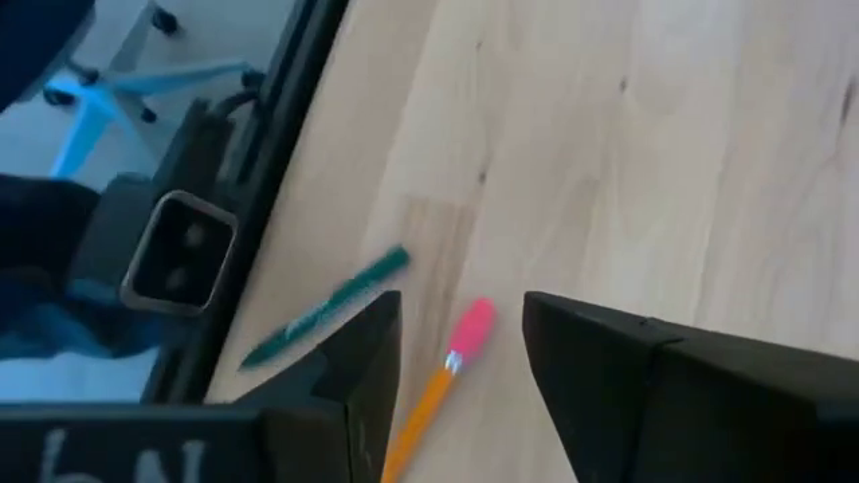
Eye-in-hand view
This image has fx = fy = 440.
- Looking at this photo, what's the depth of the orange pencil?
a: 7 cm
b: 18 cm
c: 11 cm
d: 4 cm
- b
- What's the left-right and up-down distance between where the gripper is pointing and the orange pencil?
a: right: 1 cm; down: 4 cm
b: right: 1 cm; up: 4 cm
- a
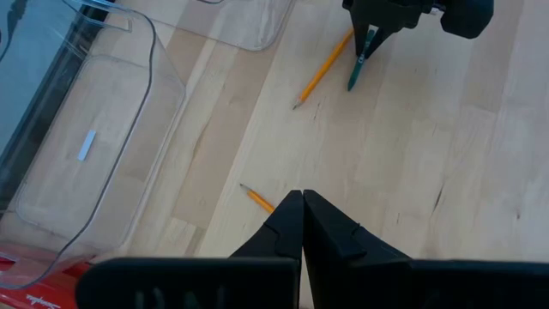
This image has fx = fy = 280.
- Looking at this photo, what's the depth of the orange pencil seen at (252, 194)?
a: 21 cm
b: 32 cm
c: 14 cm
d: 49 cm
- b
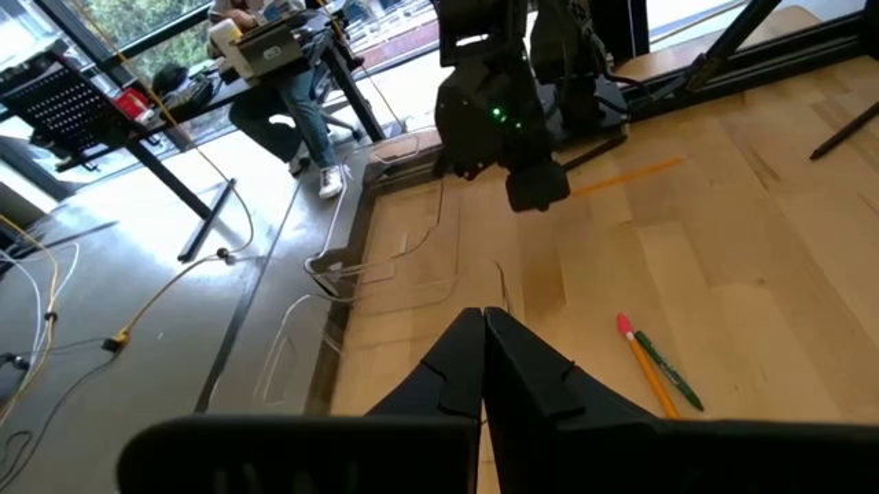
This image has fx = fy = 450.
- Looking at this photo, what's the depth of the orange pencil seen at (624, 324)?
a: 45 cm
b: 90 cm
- a
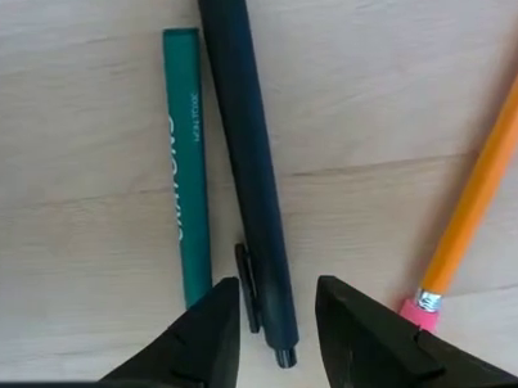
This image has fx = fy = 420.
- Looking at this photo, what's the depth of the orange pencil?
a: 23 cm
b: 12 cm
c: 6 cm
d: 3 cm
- b
